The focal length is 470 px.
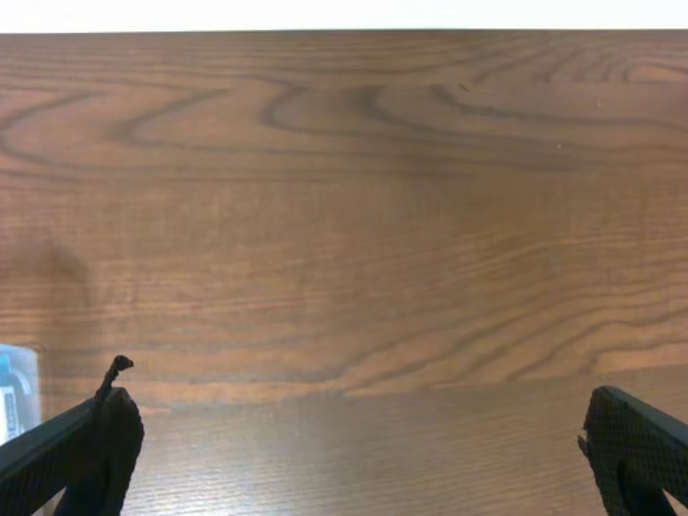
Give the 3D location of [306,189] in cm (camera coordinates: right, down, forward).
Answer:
(-3.4, -6.2, 42.6)

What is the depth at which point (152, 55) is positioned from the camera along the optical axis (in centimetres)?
44.5

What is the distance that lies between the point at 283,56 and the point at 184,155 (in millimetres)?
137

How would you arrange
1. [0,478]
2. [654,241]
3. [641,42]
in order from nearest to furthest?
1. [0,478]
2. [654,241]
3. [641,42]

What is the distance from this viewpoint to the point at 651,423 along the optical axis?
0.244ft

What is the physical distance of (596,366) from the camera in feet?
1.334

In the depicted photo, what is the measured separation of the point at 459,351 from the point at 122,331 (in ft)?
0.935

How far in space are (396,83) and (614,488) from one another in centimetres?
42.8

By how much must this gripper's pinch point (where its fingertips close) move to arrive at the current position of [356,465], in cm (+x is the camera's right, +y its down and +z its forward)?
(0.7, 13.4, 28.3)

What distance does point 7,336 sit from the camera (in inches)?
15.13

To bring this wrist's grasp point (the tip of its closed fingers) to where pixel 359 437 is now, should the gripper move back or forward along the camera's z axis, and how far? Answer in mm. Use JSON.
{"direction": "forward", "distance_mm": 288}

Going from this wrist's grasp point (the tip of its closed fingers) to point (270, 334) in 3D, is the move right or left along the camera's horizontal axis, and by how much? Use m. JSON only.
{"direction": "left", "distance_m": 0.065}

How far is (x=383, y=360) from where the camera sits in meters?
0.397

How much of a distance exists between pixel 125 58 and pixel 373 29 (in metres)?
0.241

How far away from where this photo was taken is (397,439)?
1.260 ft

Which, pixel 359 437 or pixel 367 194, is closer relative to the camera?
pixel 359 437

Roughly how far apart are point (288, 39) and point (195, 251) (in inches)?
8.99

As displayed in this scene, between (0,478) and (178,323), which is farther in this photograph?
(178,323)

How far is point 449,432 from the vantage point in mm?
387

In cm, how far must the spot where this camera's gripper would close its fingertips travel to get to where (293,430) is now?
30.8

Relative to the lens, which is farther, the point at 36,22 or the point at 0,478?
the point at 36,22

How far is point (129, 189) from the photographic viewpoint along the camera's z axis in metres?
0.416

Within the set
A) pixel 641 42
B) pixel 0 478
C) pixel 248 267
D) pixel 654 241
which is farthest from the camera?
pixel 641 42

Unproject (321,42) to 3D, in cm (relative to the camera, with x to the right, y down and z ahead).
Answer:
(-2.2, -21.4, 45.9)

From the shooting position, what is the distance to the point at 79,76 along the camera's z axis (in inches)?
17.17

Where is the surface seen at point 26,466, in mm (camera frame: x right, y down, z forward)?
(-46, 30, 69)
